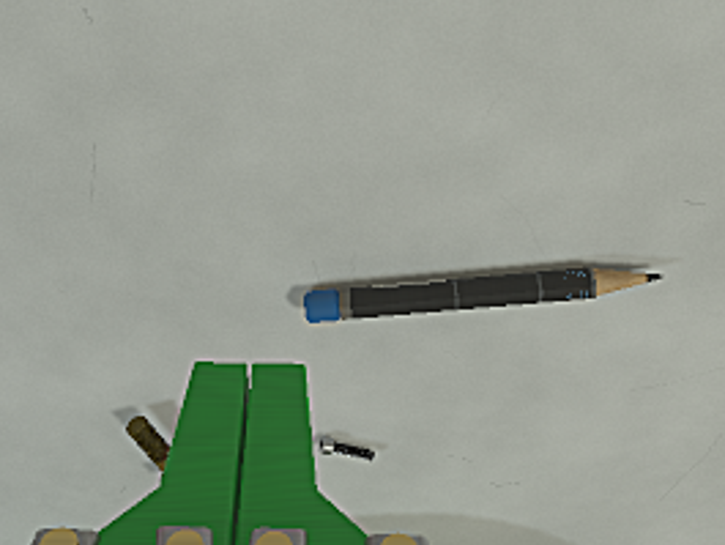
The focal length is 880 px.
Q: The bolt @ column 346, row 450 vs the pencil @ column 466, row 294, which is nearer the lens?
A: pencil
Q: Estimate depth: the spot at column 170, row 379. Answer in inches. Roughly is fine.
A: 12
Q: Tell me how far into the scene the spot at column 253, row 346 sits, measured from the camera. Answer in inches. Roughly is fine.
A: 11
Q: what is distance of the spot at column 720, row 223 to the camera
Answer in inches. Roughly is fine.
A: 10
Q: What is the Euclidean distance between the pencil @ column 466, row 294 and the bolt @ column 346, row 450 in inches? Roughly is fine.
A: 3
